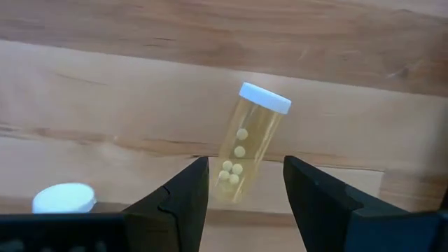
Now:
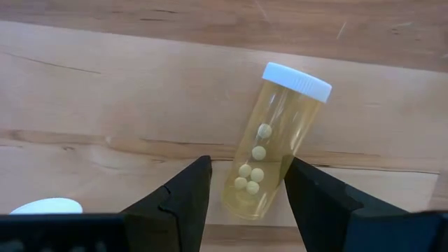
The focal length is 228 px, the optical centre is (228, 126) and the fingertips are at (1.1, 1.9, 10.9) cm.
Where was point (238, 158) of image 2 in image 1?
[222, 155]
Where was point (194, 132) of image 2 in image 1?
[185, 133]
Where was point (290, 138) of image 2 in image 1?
[261, 140]
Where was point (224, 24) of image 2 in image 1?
[209, 49]
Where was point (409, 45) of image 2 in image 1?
[357, 68]
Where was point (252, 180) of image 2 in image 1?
[233, 173]
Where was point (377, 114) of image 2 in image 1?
[332, 122]
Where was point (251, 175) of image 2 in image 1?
[233, 169]
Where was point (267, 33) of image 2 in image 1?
[243, 57]
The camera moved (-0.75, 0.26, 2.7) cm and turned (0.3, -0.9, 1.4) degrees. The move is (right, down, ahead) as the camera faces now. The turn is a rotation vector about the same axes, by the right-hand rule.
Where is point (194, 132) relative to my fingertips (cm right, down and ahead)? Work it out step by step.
In image 1: (185, 133)
Lens distortion: small
With the camera's turn undone = (185, 133) rotated by (-0.3, 0.9, -1.4) degrees = (189, 135)
Shift in x = 189 - 194 = -5 px, too small to triangulate
Depth: about 10.6 cm
Right of the camera = (x - centre x) * depth / focal length = (194 - 228) * 10.6 / 228 = -1.6 cm
Down from the camera = (y - centre y) * depth / focal length = (132 - 126) * 10.6 / 228 = 0.3 cm
From the fingertips = (right, down, depth) - fingertips = (-1.6, 0.3, 10.6) - (1.1, 1.9, 10.9) = (-2.7, -1.6, -0.3) cm
If I closed now, would that point be between the fingertips? maybe
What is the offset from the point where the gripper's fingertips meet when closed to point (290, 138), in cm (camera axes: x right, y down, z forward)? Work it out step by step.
In image 1: (261, 140)
Lens distortion: small
With the camera's turn undone = (261, 140) rotated by (-0.3, 0.9, -1.4) degrees = (265, 140)
Shift in x = 265 - 290 = -25 px
Pixels from centre = 265 - 228 = 37 px
Depth = (focal length * move right - pixels from centre * move ahead) / shift = (228 * (-0.75) - 37 * 2.7) / (-25) = (-171 - 99.9) / (-25) = -270.9 / (-25) = 10.8 cm
Right of the camera = (x - centre x) * depth / focal length = (290 - 228) * 10.8 / 228 = 2.9 cm
Down from the camera = (y - centre y) * depth / focal length = (138 - 126) * 10.8 / 228 = 0.6 cm
From the fingertips = (right, down, depth) - fingertips = (2.9, 0.6, 10.8) - (1.1, 1.9, 10.9) = (1.8, -1.3, -0.1) cm
If I closed now, would that point be between the fingertips? maybe
